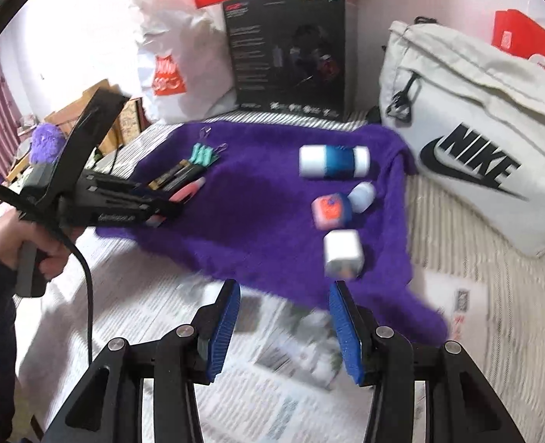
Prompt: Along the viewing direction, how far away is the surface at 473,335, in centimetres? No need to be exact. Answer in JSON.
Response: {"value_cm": 12}

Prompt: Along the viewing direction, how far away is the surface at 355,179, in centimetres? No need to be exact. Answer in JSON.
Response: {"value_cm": 26}

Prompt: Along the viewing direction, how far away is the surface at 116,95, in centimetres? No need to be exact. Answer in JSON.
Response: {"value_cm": 13}

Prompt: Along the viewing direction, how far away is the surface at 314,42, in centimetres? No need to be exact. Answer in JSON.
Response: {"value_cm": 28}

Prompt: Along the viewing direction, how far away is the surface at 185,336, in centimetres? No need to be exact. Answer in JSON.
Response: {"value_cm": 7}

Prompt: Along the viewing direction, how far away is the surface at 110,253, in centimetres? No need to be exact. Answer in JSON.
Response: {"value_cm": 24}

